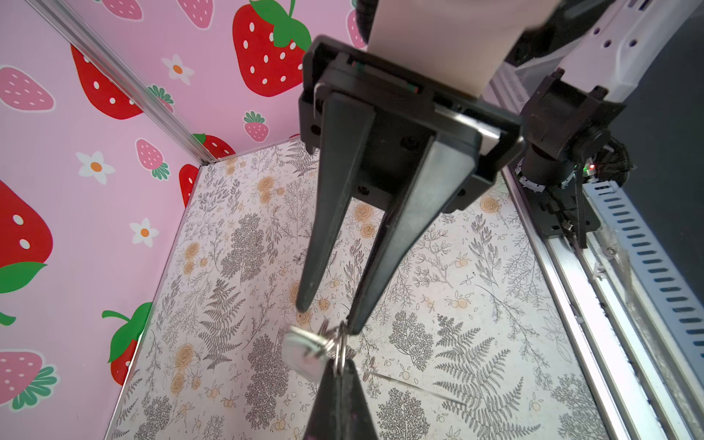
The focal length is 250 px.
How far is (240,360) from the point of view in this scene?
41.3 cm

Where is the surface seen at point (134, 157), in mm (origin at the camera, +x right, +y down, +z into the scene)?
(-481, -160, 572)

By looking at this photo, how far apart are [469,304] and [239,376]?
37.1 cm

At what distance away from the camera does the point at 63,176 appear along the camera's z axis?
0.45 meters

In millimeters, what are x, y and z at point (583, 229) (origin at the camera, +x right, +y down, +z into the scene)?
(323, -3, 327)

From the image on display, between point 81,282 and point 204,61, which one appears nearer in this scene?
point 81,282

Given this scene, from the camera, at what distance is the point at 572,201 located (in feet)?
1.15

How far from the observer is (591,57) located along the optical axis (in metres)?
0.26

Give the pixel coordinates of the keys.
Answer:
[304,352]

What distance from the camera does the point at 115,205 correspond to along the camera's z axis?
20.50 inches

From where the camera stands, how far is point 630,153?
369mm

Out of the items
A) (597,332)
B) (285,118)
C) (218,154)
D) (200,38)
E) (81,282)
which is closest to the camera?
(597,332)

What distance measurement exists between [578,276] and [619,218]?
101mm

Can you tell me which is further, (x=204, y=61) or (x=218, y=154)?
(x=218, y=154)

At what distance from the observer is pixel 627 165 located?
0.35 m

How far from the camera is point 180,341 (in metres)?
0.47

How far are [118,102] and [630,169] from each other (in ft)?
3.16

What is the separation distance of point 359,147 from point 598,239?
416 mm
